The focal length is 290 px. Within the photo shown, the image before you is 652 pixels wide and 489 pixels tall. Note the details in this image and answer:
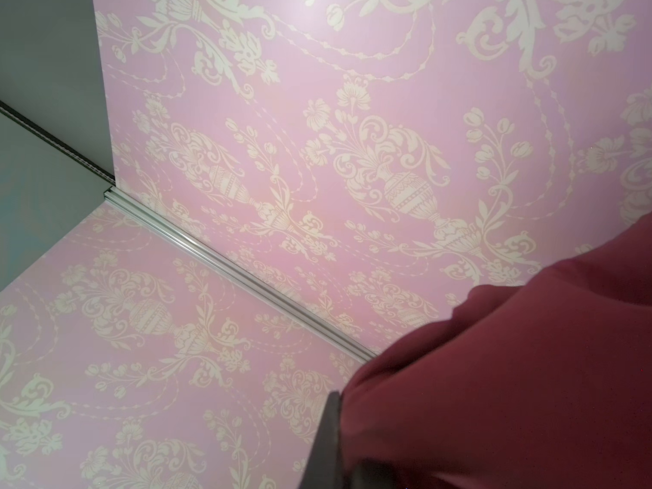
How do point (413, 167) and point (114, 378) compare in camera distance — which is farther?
point (114, 378)

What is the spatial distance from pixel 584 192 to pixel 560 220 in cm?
5.2

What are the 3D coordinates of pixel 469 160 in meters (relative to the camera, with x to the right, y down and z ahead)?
(0.205, -0.113, 0.400)

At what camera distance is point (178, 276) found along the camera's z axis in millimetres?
850

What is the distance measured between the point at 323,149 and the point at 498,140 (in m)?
0.26

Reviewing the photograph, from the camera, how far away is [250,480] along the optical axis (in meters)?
0.75

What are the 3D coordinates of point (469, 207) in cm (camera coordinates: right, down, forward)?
(23.4, -5.6, 45.5)

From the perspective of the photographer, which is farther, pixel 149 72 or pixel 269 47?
pixel 149 72

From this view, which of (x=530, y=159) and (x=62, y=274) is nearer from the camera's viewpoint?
(x=530, y=159)

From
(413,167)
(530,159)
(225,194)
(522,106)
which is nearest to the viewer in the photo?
(522,106)

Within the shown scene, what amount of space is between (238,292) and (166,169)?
0.39 meters

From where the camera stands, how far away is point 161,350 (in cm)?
76.7

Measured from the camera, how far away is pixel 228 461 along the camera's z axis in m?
0.74

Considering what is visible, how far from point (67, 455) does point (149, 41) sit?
758 mm

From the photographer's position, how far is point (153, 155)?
665 millimetres

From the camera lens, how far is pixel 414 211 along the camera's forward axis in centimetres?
50.4

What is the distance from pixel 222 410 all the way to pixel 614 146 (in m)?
0.92

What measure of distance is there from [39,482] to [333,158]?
80.9 cm

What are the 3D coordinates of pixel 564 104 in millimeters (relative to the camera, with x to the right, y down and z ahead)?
(271, -149, 311)

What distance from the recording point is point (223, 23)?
393 mm

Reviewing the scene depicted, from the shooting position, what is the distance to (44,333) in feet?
2.23

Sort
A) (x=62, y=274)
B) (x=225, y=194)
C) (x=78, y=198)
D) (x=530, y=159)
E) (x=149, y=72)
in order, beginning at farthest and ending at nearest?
1. (x=78, y=198)
2. (x=62, y=274)
3. (x=225, y=194)
4. (x=149, y=72)
5. (x=530, y=159)

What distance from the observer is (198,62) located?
452mm
